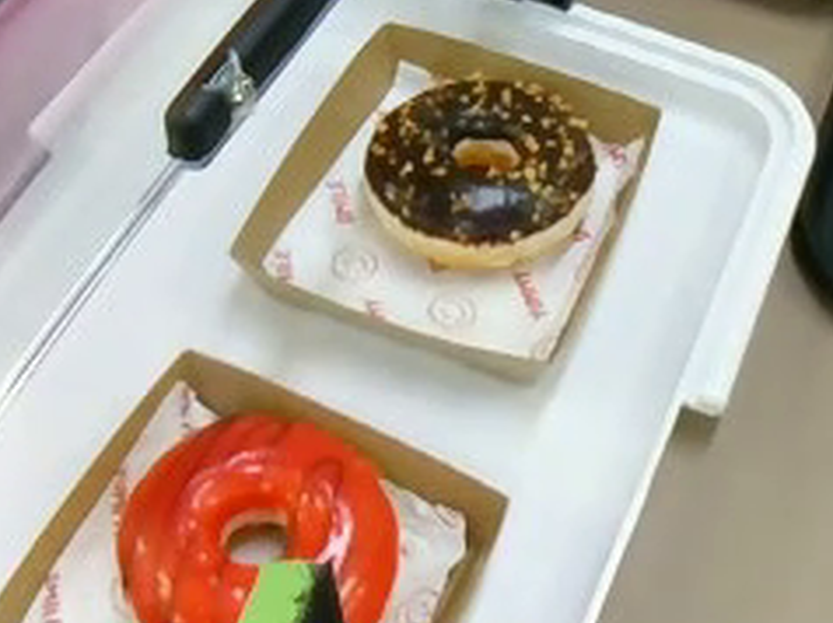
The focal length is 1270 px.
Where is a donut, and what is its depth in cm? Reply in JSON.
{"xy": [481, 162], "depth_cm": 51.3}
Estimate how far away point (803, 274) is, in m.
0.53
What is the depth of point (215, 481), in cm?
39.5
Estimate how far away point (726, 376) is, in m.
0.47
